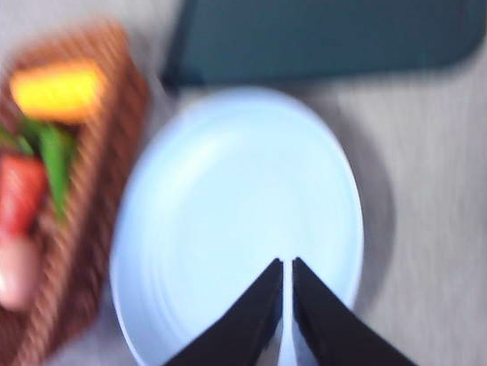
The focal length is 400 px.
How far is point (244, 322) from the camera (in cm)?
8.3
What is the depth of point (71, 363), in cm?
33.8
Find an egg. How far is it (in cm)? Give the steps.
Position in the image: (17, 254)
Opposite edges: (18, 237), (18, 310)
Size in the image = 310 - 237 = 73 px
Physical size ~ 6.6 cm
Depth = focal length * physical size / size in the image = 400 * 6.6 / 73 = 36.2 cm
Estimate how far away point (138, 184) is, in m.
0.320
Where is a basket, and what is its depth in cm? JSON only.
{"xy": [76, 244], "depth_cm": 28.9}
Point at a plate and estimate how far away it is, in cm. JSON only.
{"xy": [244, 183], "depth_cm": 29.0}
